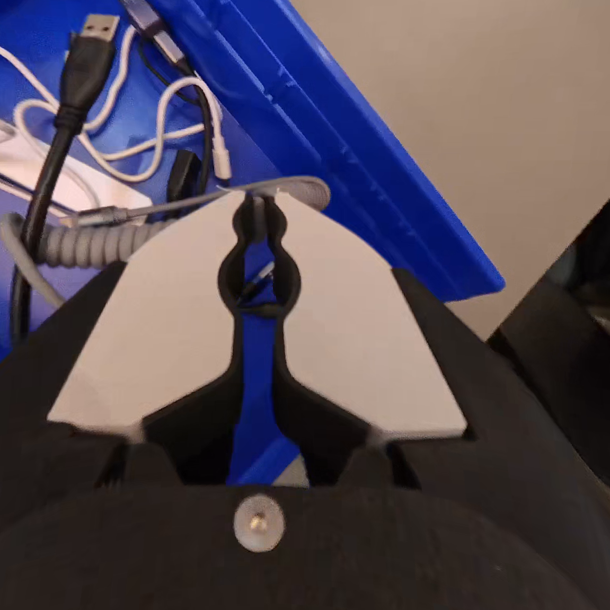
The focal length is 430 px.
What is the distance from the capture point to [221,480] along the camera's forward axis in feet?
0.798

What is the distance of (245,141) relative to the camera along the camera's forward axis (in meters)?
0.249

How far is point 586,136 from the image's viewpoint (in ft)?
1.116

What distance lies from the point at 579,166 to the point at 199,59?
0.300 metres

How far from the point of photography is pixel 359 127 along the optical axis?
178 mm

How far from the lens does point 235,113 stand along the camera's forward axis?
0.238 meters

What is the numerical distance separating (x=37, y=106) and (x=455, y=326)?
243 mm

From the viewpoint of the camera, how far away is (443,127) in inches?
11.73

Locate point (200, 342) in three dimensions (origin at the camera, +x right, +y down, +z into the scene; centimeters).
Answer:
(-1.9, 0.6, 7.7)

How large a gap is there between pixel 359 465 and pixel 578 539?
0.027 m

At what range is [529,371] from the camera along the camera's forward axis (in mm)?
420

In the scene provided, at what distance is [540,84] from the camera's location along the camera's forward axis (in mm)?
320

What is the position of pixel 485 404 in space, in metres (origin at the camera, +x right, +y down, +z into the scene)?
(0.028, 0.014, 0.074)

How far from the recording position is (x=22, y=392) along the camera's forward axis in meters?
0.066

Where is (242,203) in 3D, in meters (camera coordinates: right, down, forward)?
(-0.018, -0.029, 0.113)
